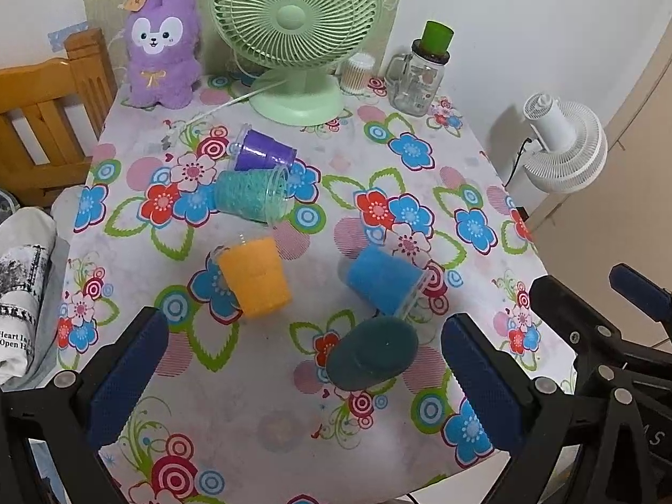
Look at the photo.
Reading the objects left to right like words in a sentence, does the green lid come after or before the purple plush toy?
after

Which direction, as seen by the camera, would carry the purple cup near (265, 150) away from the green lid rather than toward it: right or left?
left

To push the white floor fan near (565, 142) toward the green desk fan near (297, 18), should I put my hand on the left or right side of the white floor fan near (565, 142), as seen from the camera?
right

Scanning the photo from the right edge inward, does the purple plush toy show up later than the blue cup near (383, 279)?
yes

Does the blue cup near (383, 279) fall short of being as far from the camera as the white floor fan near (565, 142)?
yes

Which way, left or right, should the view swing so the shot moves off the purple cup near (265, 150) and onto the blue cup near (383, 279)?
right

